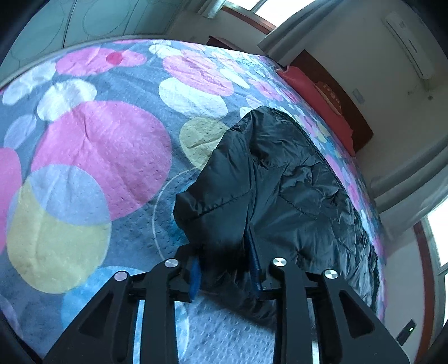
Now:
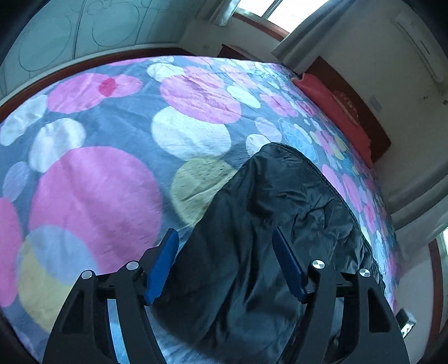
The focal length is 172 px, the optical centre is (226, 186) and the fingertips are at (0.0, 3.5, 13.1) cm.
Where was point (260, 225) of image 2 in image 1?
[258, 162]
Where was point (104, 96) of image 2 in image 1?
[112, 65]
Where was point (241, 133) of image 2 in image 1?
[235, 104]
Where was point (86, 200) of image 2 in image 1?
[97, 141]
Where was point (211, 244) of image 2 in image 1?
[222, 175]
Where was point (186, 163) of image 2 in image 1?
[191, 120]
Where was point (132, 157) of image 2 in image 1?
[143, 111]
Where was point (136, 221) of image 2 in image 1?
[147, 160]
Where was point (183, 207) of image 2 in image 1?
[191, 152]
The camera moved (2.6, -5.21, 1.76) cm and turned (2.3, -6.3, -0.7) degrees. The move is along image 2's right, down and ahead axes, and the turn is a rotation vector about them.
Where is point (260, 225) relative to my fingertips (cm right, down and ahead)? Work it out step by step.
Match in image 1: (258, 162)
Lens distortion: small
Corrected for the turn = (258, 162) rotated by (-2.3, 6.3, 0.7) degrees = (278, 169)
Parallax in y = 169 − 225 = -56 px
Pixels from centre = 169 − 186 = -17 px
Depth = (focal length × move down − pixels from centre × move ahead) / parallax = (172 × (-5.21) − (-17) × 1.76) / (-56) = (-896.12 − (-29.92)) / (-56) = -866.2 / (-56) = 15.5 cm
Right of the camera = (x − centre x) × depth / focal length = (260 − 226) × 15.5 / 172 = 3.1 cm
Down from the camera = (y − centre y) × depth / focal length = (225 − 186) × 15.5 / 172 = 3.5 cm
Offset = (right, down, depth) − fingertips = (3.1, 3.5, 15.5) − (0.0, 3.5, 13.1) = (3.1, 0.0, 2.4) cm
Would closing now pinch that exact spot? no
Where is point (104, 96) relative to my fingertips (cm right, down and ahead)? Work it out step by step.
Match in image 1: (112, 65)
Lens distortion: too large to triangulate
Depth by eye ≈ 18.3 cm
Right of the camera ≈ -18.7 cm
Down from the camera ≈ -13.7 cm
Offset = (right, down, depth) − fingertips = (-18.7, -13.7, 18.3) − (0.0, 3.5, 13.1) = (-18.7, -17.2, 5.2) cm
Would closing now pinch that exact spot? no
